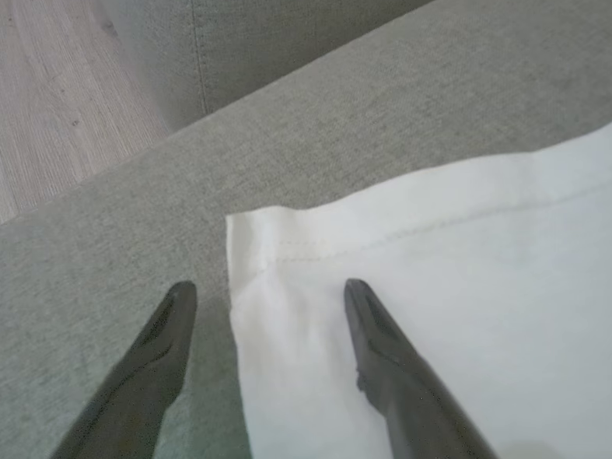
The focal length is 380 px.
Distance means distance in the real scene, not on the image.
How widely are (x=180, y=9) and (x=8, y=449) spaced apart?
263 mm

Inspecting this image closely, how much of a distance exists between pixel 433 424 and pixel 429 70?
0.392 feet

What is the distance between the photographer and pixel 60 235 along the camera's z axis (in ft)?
0.40

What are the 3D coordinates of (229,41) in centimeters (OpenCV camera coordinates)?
(-5.2, -12.7, 26.1)

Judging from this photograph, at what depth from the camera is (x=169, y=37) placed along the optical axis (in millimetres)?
272

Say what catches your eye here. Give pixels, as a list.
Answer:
- white sleeve (509,291)

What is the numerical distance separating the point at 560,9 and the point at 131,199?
0.17 m

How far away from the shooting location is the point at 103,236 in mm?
121

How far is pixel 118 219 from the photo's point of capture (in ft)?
0.41

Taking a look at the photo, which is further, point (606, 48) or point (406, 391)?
point (606, 48)

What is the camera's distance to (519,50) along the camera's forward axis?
0.470 ft

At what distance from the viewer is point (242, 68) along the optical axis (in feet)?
0.91

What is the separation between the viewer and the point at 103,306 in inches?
4.30

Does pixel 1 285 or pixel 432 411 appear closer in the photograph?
pixel 432 411

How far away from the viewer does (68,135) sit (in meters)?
0.56

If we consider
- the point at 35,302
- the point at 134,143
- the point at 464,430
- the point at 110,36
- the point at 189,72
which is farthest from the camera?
the point at 110,36

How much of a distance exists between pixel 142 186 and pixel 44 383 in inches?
2.72

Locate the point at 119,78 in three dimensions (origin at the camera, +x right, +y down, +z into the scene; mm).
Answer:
(-301, -246, 602)
